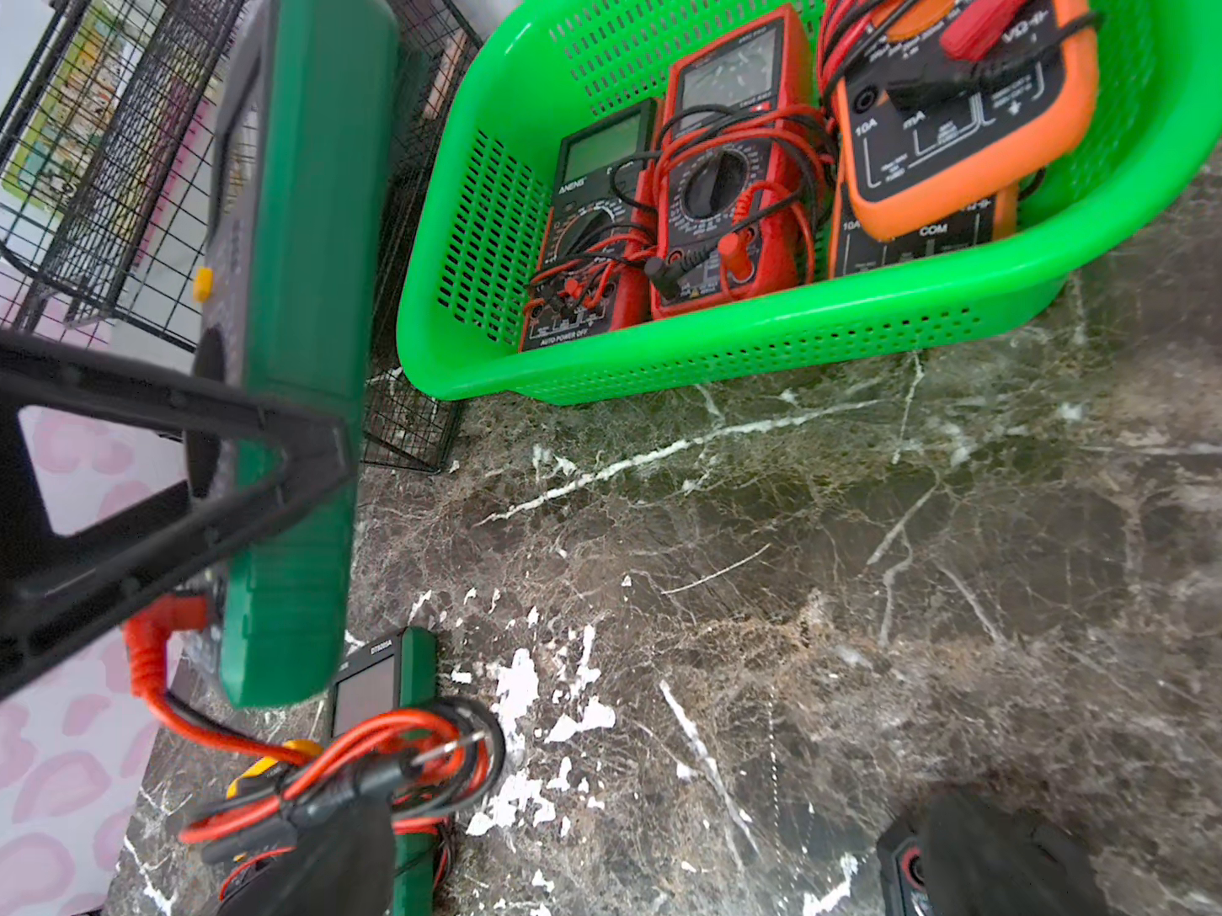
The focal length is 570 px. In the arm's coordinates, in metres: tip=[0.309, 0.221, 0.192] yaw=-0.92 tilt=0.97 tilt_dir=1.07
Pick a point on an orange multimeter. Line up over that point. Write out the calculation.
Orange multimeter: at (965, 131)
Spot straight below the gripper: (875, 788)
Offset right in the image ≈ 0.076 m
Offset up in the image ≈ 0.189 m
Image right, in the arm's axes = (cos(yaw), sin(yaw)) = (cos(-0.92), sin(-0.92)) = (0.606, -0.796)
Image up, in the arm's axes = (-sin(yaw), cos(yaw)) = (0.796, 0.606)
Move = offset right × image right + offset up × image up = 0.076 × (0.606, -0.796) + 0.189 × (0.796, 0.606) = (0.197, 0.054) m
Target = tip + move = (0.309, 0.221) + (0.197, 0.054) = (0.506, 0.275) m
Distance to move = √(0.197² + 0.054²) = 0.204 m
Lined up before the move (within 0.02 m)? 0.204 ≥ 0.02, so no
